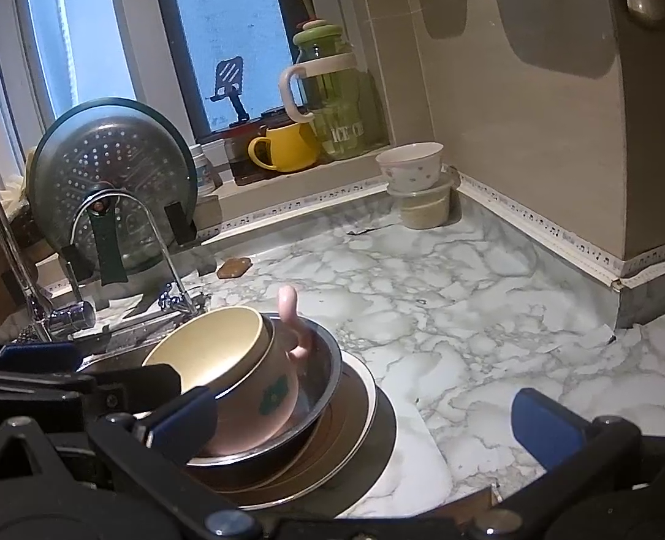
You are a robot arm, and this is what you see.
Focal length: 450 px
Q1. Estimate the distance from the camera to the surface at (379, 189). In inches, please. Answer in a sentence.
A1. It's about 31.4 inches away.

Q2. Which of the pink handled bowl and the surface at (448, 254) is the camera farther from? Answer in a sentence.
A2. The surface at (448, 254), it's more distant.

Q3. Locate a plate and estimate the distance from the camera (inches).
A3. (358, 419), 14.3 inches

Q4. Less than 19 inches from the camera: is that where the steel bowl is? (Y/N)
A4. Y.

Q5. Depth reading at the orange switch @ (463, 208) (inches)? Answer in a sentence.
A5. I don't see the orange switch anywhere in the frame.

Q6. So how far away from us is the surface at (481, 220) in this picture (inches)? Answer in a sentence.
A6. The depth is 26.3 inches.

